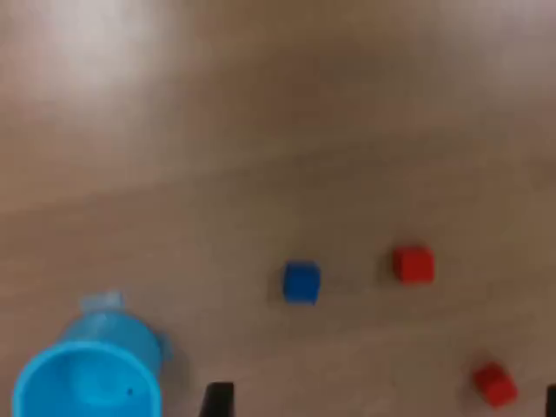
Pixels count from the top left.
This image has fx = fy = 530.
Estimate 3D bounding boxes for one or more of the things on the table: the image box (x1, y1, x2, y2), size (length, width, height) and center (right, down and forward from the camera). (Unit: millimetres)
blue cube: [283, 261, 321, 304], [29, 28, 30], [18, 58, 426] mm
red cube: [394, 247, 434, 284], [27, 27, 26], [109, 44, 435] mm
red cube: [473, 362, 518, 408], [28, 23, 27], [187, 153, 466] mm

